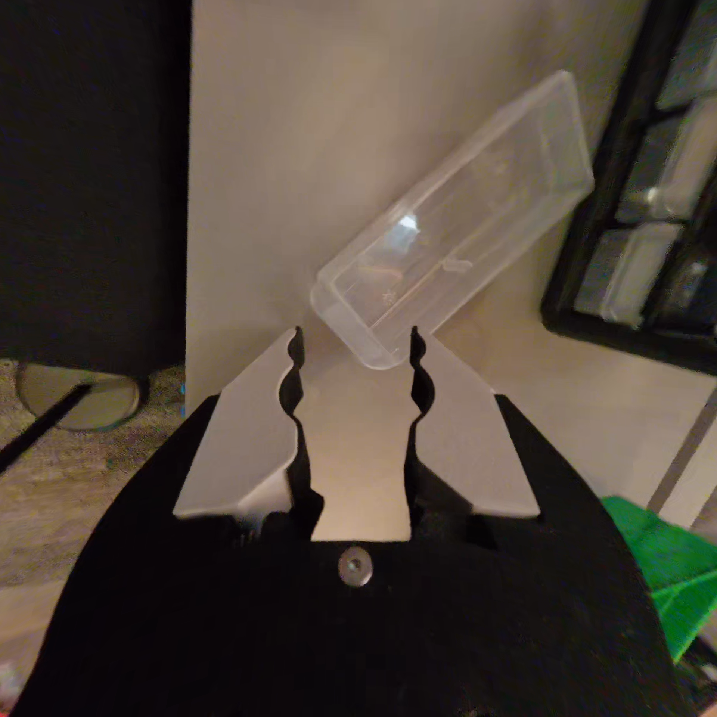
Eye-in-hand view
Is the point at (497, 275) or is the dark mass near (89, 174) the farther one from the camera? the point at (497, 275)
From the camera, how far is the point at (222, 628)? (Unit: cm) approximately 4.3cm
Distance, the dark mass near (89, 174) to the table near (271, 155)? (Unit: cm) approximately 7.6cm
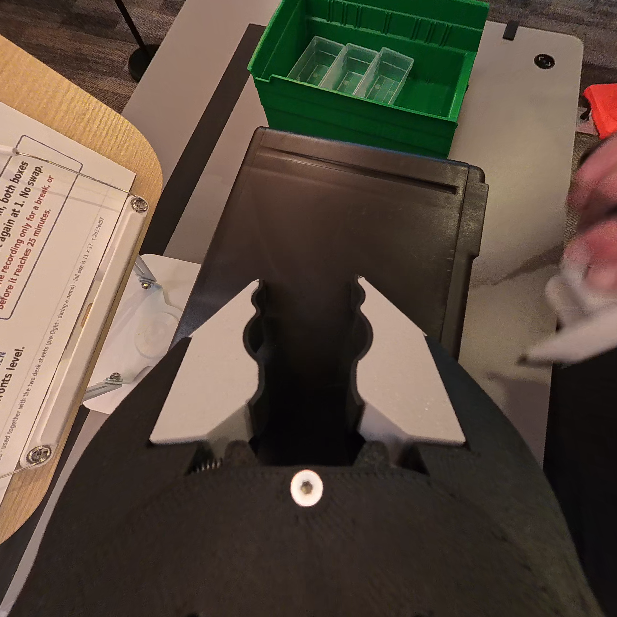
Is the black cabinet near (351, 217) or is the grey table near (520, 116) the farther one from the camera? the grey table
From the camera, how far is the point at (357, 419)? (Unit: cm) approximately 7.3cm
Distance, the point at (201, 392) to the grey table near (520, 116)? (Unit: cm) approximately 63.4cm
